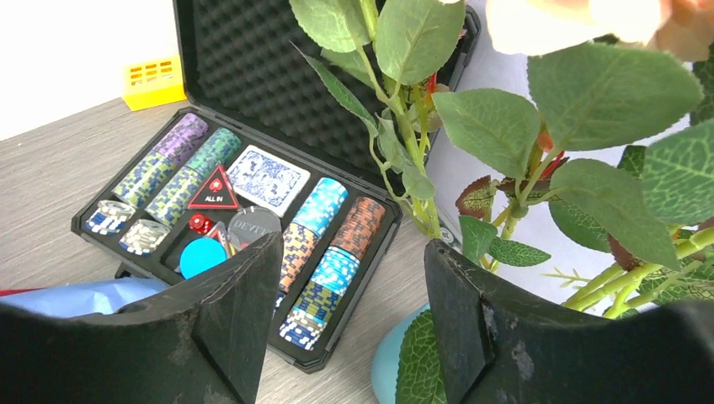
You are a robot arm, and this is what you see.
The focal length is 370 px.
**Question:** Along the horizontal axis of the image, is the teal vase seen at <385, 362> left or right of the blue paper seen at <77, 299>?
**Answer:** Right.

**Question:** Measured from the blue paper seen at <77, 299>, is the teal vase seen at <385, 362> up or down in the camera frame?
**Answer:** Down.

